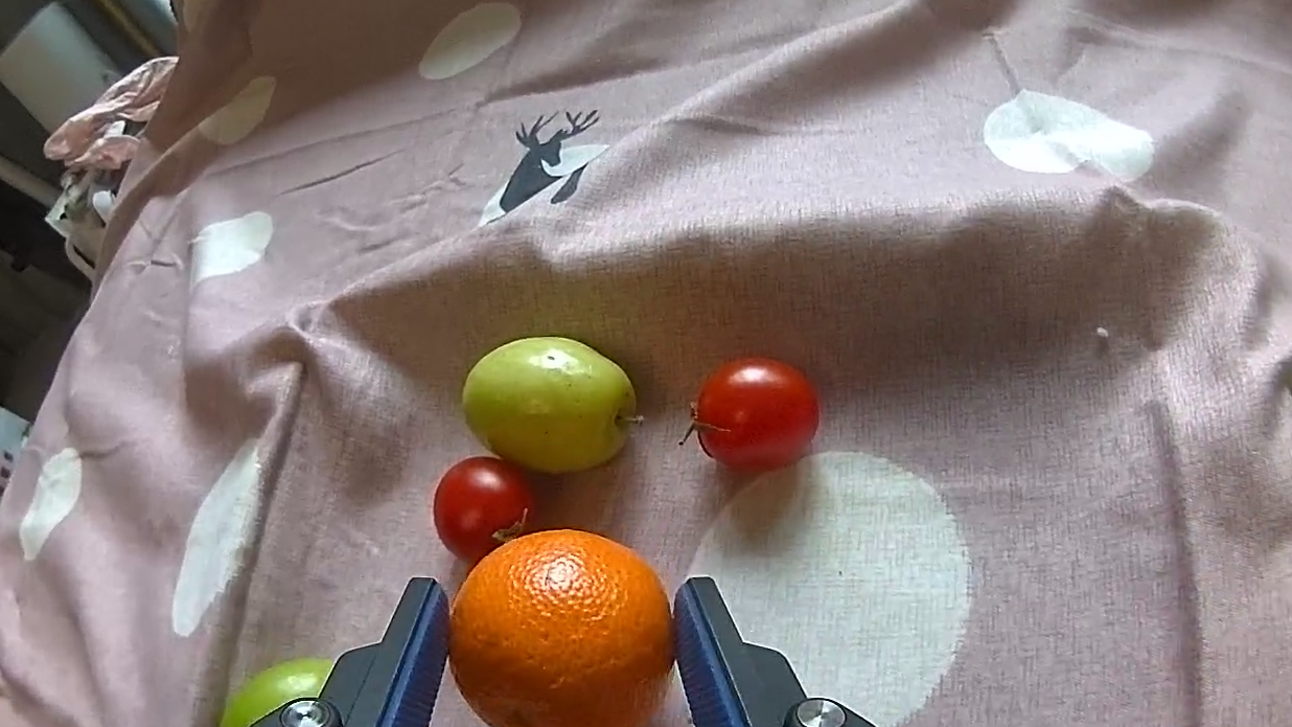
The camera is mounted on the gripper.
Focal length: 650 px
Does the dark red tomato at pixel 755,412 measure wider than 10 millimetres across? Yes.
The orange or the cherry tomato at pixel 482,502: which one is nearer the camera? The orange.
